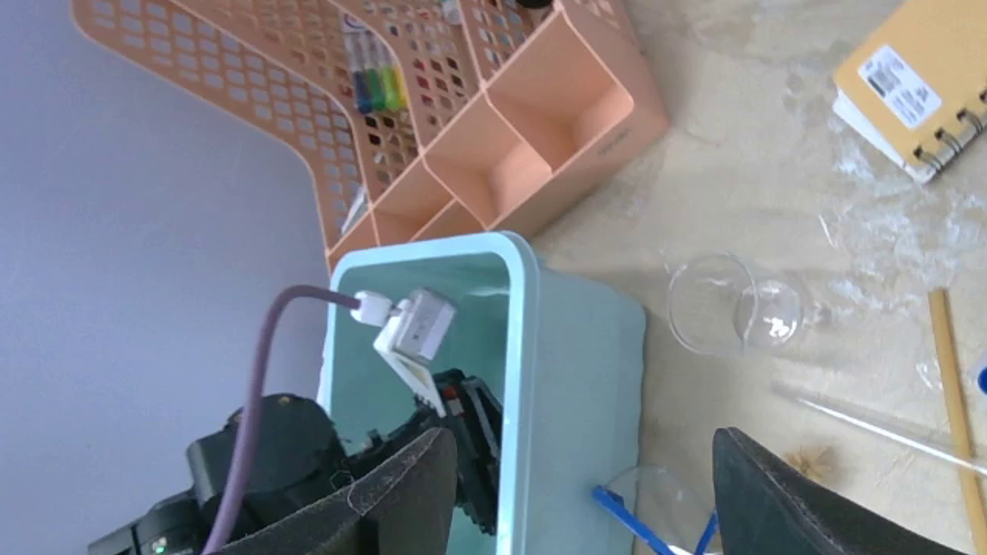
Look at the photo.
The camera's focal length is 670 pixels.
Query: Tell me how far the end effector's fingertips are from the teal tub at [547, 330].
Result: approximately 237 millimeters
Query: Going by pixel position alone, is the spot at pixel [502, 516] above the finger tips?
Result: no
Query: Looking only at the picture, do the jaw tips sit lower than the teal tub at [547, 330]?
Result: yes
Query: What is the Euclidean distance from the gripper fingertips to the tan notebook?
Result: approximately 325 millimeters
